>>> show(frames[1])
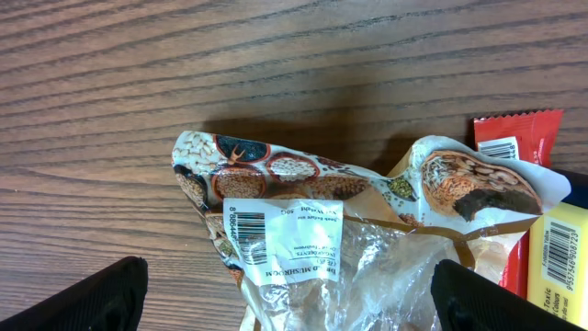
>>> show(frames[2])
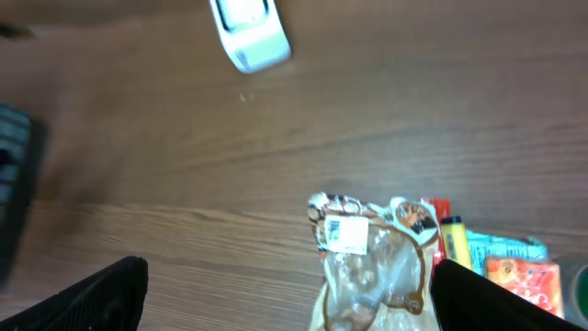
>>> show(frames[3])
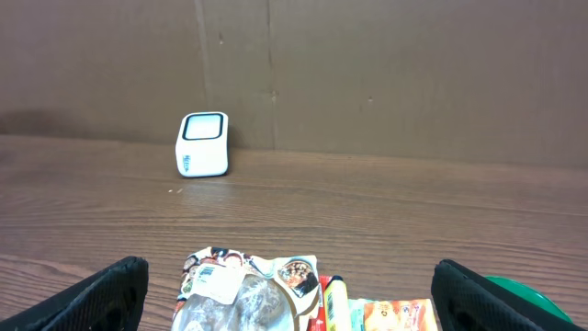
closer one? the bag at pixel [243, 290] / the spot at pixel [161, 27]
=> the bag at pixel [243, 290]
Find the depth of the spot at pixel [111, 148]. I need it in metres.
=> roughly 0.682m
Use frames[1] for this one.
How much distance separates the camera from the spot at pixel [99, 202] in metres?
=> roughly 0.172m
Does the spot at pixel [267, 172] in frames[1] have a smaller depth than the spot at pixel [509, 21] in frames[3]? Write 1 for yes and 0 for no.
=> 1
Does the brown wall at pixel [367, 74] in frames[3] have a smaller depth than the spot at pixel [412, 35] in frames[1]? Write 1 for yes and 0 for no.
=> 0
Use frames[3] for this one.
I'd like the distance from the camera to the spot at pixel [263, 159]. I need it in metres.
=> roughly 0.612m
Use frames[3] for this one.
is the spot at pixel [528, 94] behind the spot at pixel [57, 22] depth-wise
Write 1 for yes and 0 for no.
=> 0
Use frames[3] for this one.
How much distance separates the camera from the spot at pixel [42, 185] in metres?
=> roughly 0.532m
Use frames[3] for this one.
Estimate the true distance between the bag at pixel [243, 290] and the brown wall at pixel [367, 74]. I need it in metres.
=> roughly 0.437m
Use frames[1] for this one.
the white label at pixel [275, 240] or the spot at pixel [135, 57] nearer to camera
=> the white label at pixel [275, 240]
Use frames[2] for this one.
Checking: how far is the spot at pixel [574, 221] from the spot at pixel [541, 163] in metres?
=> roughly 0.066m
